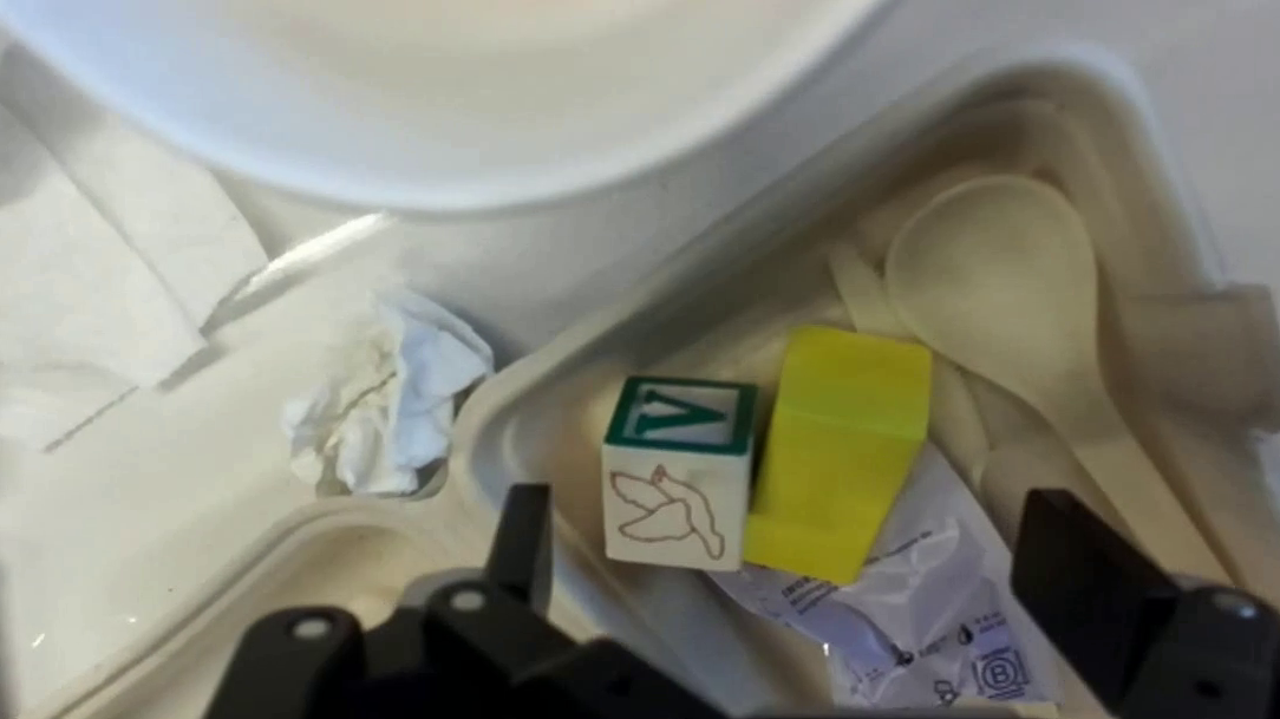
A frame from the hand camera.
What displacement of the yellow block at [855, 379], in camera-frame left/right, up/down and forward/back, would make it coincide with the white bird-printed cube at [677, 446]? Use centimetres. Count right and up and forward as positive.

(-3.5, -1.3, -0.4)

Is the white bird-printed cube at [677, 446] narrow enough for gripper fingers that max out at 1.8 cm? Answer yes or no.

no

Is a finger opening of 4 cm wide enough for the yellow block at [855, 379]? Answer yes or no.

yes

